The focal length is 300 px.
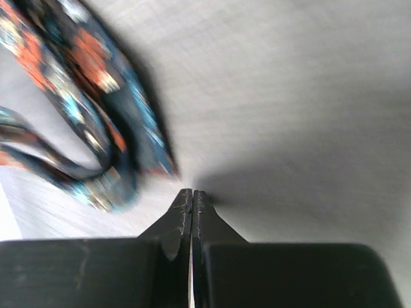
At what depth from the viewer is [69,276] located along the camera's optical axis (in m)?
0.031

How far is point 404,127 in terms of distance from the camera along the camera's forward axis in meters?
0.082

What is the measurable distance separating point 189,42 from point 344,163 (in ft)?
0.254

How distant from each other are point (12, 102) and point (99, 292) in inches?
14.36

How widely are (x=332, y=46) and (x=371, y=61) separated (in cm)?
1.2

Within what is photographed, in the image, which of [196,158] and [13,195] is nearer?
[196,158]

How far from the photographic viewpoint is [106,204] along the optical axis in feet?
0.594

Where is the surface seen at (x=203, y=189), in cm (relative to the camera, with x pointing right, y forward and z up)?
(-0.1, 14.9, -1.8)

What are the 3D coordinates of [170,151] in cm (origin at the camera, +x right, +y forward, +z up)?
(-1.9, 15.8, 0.1)

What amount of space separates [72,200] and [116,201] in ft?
0.464

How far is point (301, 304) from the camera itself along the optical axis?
0.099 feet

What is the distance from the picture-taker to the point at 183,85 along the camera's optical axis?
135mm

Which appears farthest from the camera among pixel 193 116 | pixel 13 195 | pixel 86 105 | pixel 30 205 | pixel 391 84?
pixel 13 195

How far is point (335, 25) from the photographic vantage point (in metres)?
0.086

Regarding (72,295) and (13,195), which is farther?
(13,195)

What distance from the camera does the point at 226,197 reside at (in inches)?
5.53

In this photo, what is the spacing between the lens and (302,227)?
0.381 feet

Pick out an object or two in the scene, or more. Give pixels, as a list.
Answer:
- tie (71,93)
